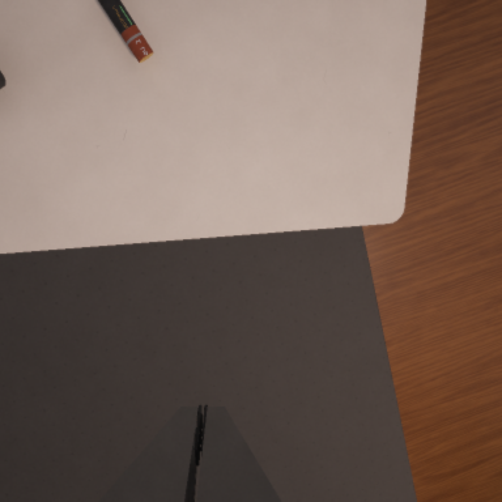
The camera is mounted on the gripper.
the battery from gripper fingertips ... 282 millimetres
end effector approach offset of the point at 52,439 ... 157 millimetres
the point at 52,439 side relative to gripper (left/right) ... Left
